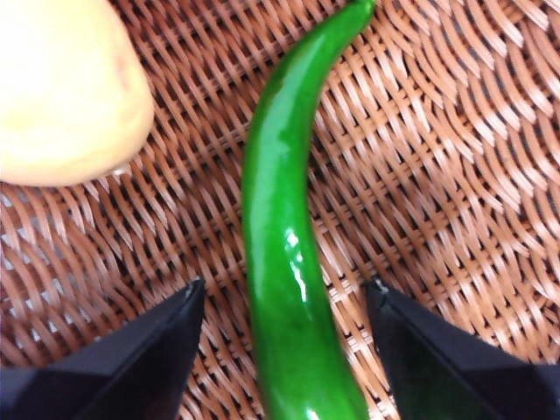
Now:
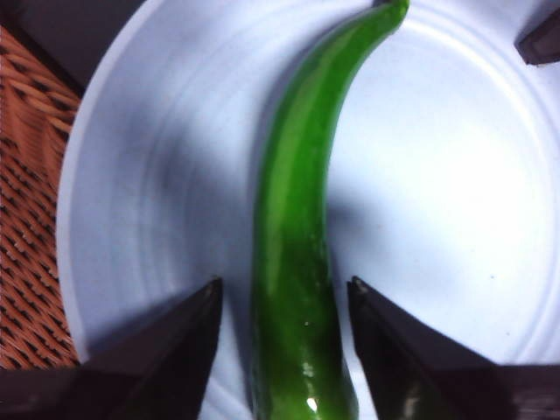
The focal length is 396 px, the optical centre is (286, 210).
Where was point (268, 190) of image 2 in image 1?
moved
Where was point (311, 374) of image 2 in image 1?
moved
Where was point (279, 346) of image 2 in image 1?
moved
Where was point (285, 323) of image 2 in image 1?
moved
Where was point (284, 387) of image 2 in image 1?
moved
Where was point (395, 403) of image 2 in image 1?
on the gripper
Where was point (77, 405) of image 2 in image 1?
on the gripper
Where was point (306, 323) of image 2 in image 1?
moved
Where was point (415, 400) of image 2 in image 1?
on the gripper
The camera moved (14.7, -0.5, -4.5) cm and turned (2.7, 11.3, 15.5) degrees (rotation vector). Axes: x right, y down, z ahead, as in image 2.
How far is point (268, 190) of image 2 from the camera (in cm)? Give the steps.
Same point in image 1: it moved, so can't triangulate
Estimated depth ≈ 12.0 cm
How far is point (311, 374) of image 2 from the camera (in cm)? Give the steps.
Same point in image 1: it moved, so can't triangulate
Estimated depth ≈ 10.8 cm
